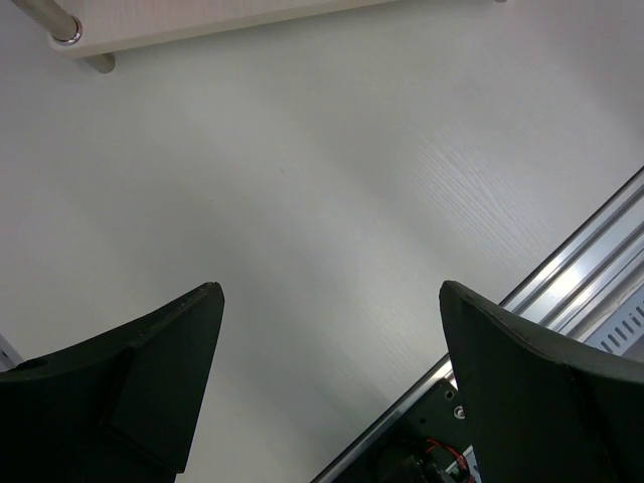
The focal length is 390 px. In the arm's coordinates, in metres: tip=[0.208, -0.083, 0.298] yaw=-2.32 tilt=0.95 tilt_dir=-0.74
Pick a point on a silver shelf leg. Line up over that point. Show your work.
Silver shelf leg: pixel (63, 27)
Where the gripper would land: (334, 281)
Error right in the image ≈ -0.250 m
Error up in the image ≈ 0.235 m
Image right, in the arm's axes = (cos(yaw), sin(yaw)) = (cos(-2.32), sin(-2.32)) = (-0.681, -0.732)
Image up, in the arm's axes = (-sin(yaw), cos(yaw)) = (0.732, -0.681)
Move = error right × image right + error up × image up = -0.250 × (-0.681, -0.732) + 0.235 × (0.732, -0.681) = (0.342, 0.023) m
New position = tip + move = (0.208, -0.083) + (0.342, 0.023) = (0.550, -0.060) m
Distance to move = √(0.342² + 0.023²) = 0.343 m
Lined up already (within 0.02 m)? 0.343 ≥ 0.02, so no
